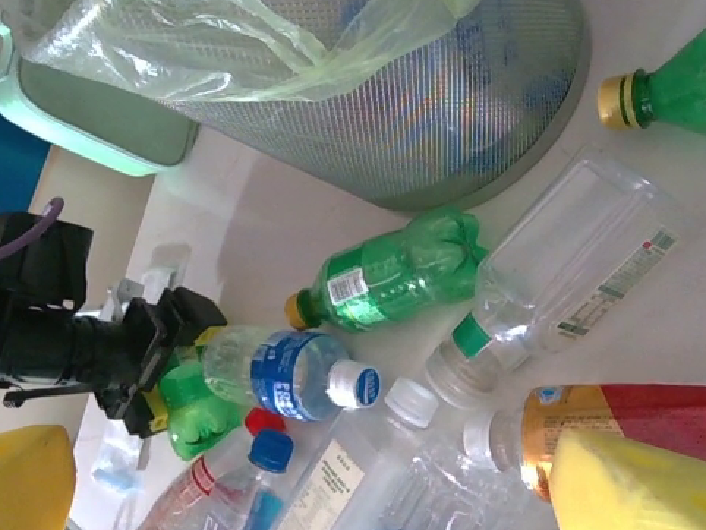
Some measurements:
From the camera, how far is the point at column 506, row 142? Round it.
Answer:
In this image, the depth of the point at column 506, row 142 is roughly 0.36 metres.
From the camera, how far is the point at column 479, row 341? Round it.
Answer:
In this image, the depth of the point at column 479, row 341 is roughly 0.33 metres.
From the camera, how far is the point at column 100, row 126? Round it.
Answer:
In this image, the depth of the point at column 100, row 126 is roughly 0.63 metres.
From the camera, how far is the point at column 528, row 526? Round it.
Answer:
In this image, the depth of the point at column 528, row 526 is roughly 0.33 metres.
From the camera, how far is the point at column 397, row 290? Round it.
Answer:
In this image, the depth of the point at column 397, row 290 is roughly 0.37 metres.
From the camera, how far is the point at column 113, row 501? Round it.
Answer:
In this image, the depth of the point at column 113, row 501 is roughly 0.61 metres.
